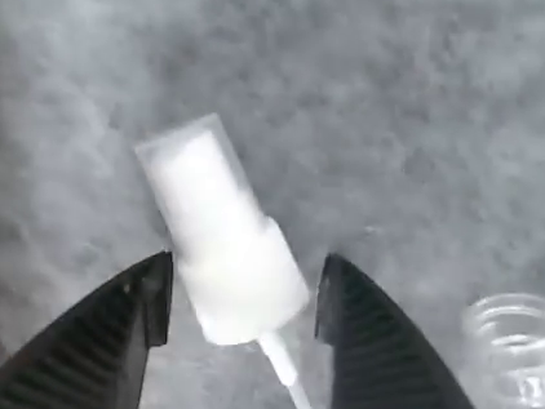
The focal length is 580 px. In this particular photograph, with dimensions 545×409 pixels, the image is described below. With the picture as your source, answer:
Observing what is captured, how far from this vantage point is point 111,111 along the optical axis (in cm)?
11.9

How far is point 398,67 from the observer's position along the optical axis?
0.383 feet

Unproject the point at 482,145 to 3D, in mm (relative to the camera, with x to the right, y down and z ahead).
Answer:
(43, -12, 122)

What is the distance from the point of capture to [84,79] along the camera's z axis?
117 mm

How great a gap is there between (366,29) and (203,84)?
0.111 feet

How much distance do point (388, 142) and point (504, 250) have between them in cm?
3.6

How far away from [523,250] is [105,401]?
0.09m

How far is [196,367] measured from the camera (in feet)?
0.46

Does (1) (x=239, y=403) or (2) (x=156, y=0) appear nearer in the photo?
(2) (x=156, y=0)

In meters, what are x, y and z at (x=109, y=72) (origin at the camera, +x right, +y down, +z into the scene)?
(-0.033, -0.027, 0.116)

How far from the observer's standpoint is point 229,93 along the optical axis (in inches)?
4.66

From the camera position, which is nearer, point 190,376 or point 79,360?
point 79,360

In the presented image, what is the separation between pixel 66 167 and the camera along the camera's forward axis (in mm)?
123

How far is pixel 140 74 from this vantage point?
0.12 m

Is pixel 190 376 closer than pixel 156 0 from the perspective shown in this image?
No

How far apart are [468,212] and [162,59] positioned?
72 millimetres

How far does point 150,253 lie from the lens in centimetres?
13.1

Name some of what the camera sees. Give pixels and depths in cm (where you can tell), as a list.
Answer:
- uncapped clear bottle (522, 341)
- grey felt (424, 25): 11.4 cm
